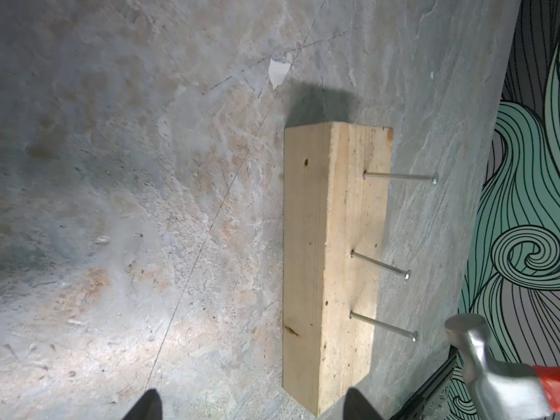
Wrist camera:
How much do I need to move up or down, in my own frame, to center the gripper on the wooden board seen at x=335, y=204?
Answer:
up: 3 cm
The hammer: left or right of the hand?
Answer:
right
The gripper tips — how far from the nail seen at x=357, y=316?
Answer:
14 cm
Could you tell me how far to the left or right the wooden board is from the fingers?
Answer:
right: 5 cm
In the direction the fingers point, how far is the wooden board ahead of the jaws?
Answer:
11 cm
How much further along its pointing direction must the tool tip go to reach the level of the hammer?
Answer:
5 cm
